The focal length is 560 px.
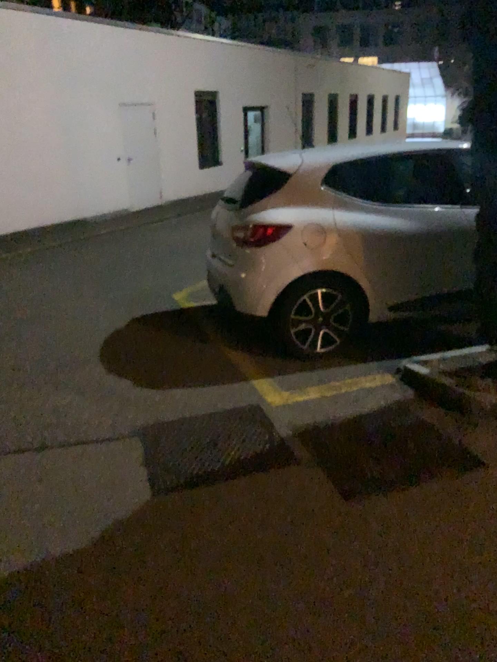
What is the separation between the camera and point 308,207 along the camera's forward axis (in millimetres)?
3613

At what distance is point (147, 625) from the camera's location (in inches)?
71.0

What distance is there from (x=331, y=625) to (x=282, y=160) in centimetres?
296

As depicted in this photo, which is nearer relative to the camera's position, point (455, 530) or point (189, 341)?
point (455, 530)

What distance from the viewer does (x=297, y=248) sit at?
11.7ft

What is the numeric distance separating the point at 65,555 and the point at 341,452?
1.32 m

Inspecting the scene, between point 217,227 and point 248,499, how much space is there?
2.20 meters

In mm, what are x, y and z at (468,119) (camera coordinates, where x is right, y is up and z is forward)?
(1168, 1083, 2938)

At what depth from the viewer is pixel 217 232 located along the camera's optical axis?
4.05 metres

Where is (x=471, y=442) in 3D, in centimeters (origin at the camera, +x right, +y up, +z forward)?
(108, -57, 269)

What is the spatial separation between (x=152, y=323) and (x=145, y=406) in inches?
63.4

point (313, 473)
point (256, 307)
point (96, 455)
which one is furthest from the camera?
point (256, 307)

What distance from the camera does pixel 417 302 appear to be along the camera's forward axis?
12.6 feet

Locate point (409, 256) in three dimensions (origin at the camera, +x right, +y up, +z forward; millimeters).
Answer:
(1092, 458, 3760)

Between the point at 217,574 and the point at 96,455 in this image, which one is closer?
the point at 217,574

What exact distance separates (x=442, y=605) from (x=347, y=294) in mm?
2293

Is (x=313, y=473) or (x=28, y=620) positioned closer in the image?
(x=28, y=620)

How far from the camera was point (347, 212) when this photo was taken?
11.9 feet

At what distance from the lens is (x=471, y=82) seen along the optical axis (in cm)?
279

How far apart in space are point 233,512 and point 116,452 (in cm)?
81

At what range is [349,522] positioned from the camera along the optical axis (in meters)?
2.22

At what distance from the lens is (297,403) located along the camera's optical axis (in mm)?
3289

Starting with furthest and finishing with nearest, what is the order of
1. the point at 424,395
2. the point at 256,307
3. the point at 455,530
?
the point at 256,307
the point at 424,395
the point at 455,530
